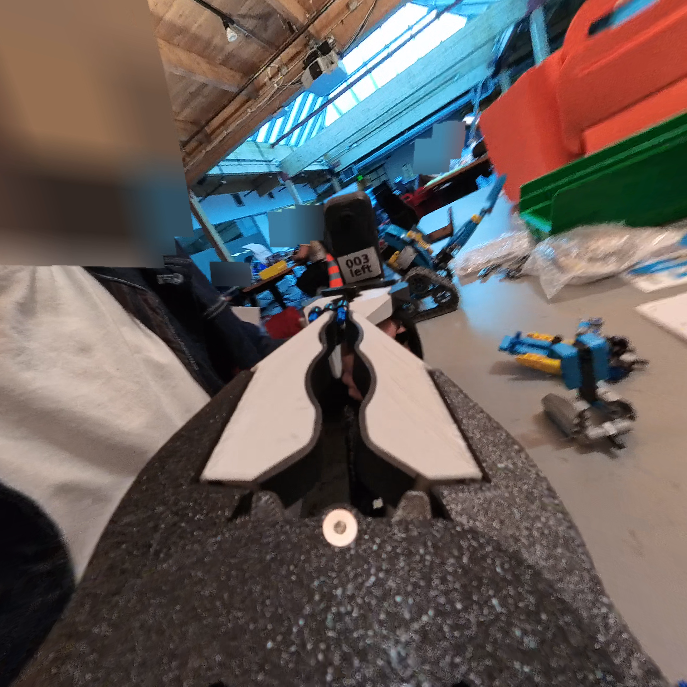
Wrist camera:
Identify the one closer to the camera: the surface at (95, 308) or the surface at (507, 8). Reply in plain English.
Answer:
It's the surface at (95, 308).
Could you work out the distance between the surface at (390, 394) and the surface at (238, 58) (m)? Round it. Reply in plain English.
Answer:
It's about 5.51 metres.
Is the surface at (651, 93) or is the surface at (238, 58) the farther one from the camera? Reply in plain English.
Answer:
The more distant is the surface at (238, 58).
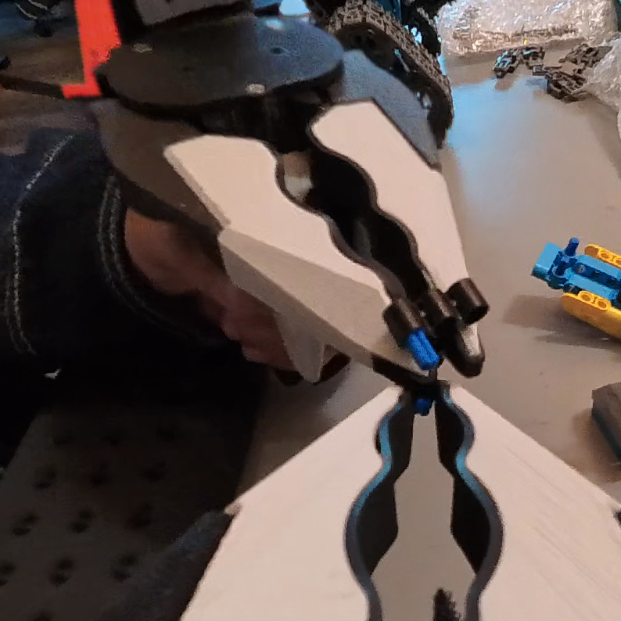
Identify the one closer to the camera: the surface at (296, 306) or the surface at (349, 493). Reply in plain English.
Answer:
It's the surface at (349, 493).
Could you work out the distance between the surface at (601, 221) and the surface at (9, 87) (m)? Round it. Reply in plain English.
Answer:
It's about 3.08 metres.
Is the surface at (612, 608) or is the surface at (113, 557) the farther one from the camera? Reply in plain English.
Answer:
The more distant is the surface at (113, 557).
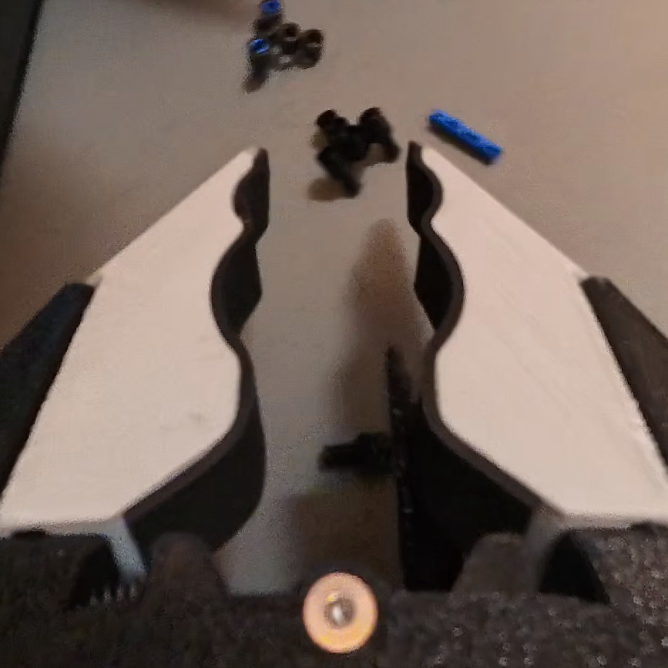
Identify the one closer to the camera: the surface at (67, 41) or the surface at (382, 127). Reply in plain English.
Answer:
It's the surface at (382, 127).
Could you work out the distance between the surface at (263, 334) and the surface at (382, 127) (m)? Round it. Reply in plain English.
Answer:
It's about 0.07 metres.
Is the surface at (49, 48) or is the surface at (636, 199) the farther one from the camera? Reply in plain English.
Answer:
The more distant is the surface at (49, 48).
